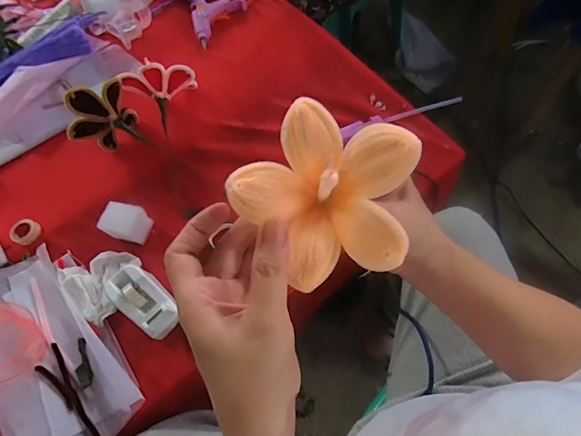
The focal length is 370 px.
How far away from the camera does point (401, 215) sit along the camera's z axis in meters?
0.291

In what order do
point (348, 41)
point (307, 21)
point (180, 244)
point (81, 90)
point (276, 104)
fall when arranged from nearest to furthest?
point (180, 244) < point (81, 90) < point (276, 104) < point (307, 21) < point (348, 41)

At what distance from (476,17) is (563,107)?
0.636 metres

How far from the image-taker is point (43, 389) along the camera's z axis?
1.648 ft

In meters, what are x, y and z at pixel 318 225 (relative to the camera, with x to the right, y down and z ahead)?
(0.019, 0.005, 0.242)

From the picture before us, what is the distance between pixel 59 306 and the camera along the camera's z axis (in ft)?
1.784

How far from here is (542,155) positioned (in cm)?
111.1

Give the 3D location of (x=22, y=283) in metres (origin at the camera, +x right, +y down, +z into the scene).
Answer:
(-0.374, 0.093, 0.566)

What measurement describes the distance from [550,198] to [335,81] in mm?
821

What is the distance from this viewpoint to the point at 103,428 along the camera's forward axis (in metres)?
0.487

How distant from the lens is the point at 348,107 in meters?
0.655

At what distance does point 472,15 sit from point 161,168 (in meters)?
1.579

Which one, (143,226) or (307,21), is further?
(307,21)

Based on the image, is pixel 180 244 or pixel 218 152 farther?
pixel 218 152

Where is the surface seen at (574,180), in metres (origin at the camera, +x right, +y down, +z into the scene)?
(0.871, -0.114, 1.055)

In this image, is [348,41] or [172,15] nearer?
[172,15]

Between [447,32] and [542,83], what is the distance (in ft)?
2.293

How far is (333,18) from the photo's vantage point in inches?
40.63

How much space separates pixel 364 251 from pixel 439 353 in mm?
296

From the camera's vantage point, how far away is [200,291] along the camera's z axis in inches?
8.93

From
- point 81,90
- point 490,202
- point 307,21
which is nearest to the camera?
point 81,90

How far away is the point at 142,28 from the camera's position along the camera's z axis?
0.757 metres

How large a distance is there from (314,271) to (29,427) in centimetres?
46.1
